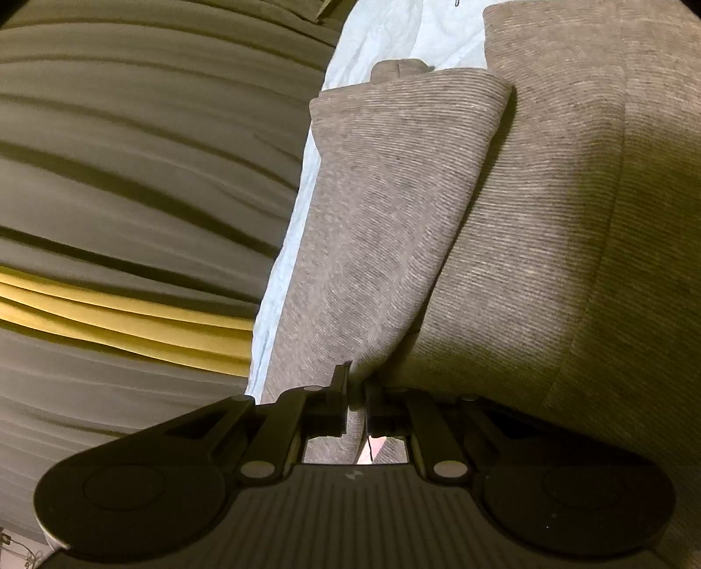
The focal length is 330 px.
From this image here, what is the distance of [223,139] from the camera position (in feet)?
2.75

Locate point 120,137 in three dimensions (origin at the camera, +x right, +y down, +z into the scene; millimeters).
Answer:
(-691, -473, 693)

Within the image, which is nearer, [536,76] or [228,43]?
[536,76]

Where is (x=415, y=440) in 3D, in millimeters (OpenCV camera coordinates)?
(14, 33, 70)

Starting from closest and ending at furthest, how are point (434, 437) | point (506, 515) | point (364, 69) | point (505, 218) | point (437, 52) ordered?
point (506, 515) < point (434, 437) < point (505, 218) < point (437, 52) < point (364, 69)

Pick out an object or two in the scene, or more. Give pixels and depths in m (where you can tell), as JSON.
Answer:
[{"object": "pants", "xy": [592, 219]}, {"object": "folded leg panel", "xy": [386, 210], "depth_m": 0.139}]

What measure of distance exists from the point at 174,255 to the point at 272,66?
658mm

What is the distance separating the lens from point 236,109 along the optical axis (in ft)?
2.67

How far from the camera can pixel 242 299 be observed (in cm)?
103.0

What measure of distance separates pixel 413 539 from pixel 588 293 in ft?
0.24

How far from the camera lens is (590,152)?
6.8cm

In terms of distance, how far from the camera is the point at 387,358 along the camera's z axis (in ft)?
0.46

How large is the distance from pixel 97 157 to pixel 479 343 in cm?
108.0

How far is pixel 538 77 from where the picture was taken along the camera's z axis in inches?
3.22

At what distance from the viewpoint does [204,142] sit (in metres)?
0.82

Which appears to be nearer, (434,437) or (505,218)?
(434,437)

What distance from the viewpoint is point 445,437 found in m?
0.07

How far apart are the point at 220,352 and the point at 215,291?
19.7 centimetres
